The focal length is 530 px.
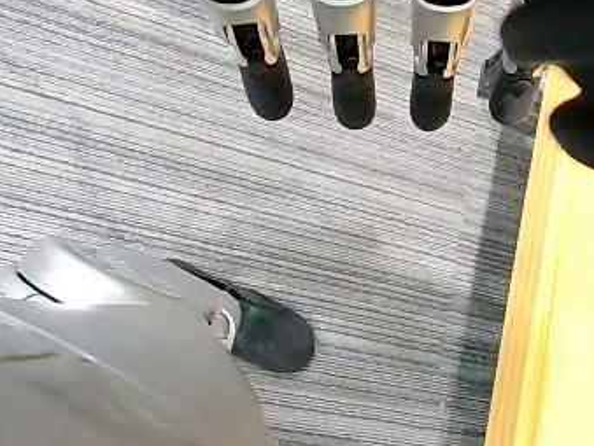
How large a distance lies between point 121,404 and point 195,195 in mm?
471

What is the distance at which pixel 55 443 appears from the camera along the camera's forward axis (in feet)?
0.35

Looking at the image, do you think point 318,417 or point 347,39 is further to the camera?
point 318,417

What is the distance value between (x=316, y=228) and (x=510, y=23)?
54.8cm

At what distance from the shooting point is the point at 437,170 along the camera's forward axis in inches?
25.11

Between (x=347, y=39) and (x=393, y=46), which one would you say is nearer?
(x=347, y=39)

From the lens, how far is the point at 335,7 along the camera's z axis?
0.13 m

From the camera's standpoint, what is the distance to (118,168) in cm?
59.1

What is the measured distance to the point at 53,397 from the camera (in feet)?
0.39

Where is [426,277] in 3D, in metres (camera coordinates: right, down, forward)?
(0.153, 0.064, 0.615)

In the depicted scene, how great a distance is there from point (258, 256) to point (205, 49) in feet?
0.79

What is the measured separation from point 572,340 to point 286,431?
0.30m

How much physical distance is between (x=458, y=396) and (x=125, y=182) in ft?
1.41

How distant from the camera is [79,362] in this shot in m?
0.14

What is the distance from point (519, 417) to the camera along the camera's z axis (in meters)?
0.41

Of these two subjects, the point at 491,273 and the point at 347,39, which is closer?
the point at 347,39

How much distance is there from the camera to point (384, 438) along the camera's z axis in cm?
58.2

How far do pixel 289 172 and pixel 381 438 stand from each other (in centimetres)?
31.0

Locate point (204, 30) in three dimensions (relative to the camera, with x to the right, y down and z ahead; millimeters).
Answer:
(-101, -219, 627)

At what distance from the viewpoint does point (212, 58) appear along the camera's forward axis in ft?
2.05

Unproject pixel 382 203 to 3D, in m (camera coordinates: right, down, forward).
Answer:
(0.102, -0.023, 0.622)
